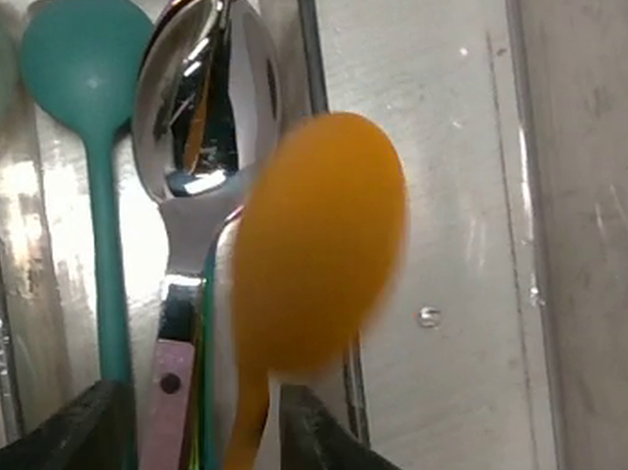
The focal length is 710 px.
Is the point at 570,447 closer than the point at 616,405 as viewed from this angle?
No

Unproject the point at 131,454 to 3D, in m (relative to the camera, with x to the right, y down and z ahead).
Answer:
(-0.055, 0.066, 0.204)

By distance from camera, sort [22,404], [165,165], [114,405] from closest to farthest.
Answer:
[114,405] → [22,404] → [165,165]

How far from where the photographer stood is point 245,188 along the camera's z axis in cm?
20.1

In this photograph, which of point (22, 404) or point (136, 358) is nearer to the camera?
point (22, 404)

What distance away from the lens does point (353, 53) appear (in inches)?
9.10

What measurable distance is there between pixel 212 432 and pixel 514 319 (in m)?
0.103

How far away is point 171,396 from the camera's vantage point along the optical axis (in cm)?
20.3

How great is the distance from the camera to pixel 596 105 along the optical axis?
0.205 meters

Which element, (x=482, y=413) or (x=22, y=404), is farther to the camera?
(x=482, y=413)

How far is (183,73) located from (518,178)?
111 millimetres

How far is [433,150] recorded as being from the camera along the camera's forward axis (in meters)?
0.233

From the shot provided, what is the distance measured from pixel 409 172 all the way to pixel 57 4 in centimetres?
11.8

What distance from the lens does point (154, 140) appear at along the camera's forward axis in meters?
0.200

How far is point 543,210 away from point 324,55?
0.084 metres

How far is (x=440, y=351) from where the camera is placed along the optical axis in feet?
0.752

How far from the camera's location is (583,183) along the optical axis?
0.699 feet

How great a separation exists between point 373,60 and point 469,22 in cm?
3.3

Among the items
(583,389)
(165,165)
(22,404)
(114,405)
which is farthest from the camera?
(583,389)

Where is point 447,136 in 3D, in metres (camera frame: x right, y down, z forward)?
(0.041, -0.030, 0.234)

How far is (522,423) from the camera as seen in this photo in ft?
0.762

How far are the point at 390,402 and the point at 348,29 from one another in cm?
11.7

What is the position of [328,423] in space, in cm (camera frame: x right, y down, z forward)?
(0.2, 3.1, 11.4)
